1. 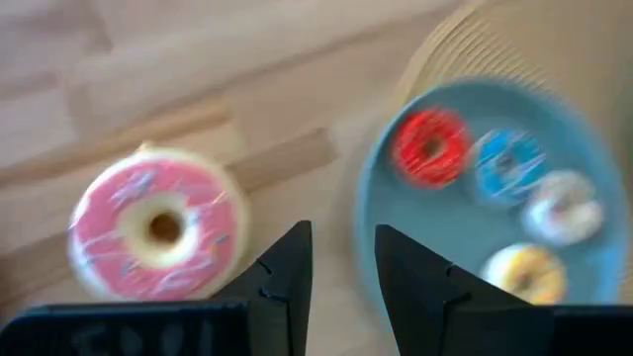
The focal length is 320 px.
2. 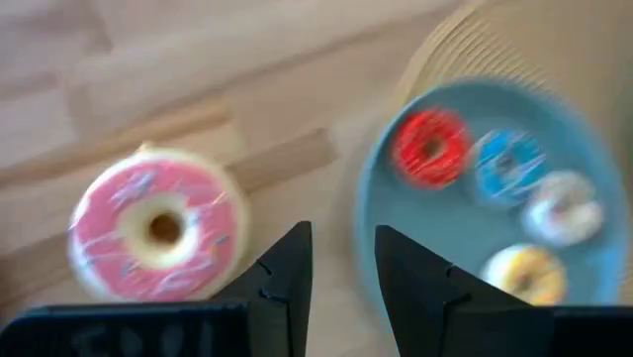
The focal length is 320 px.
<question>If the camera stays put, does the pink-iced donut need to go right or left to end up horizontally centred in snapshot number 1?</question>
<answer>Right.</answer>
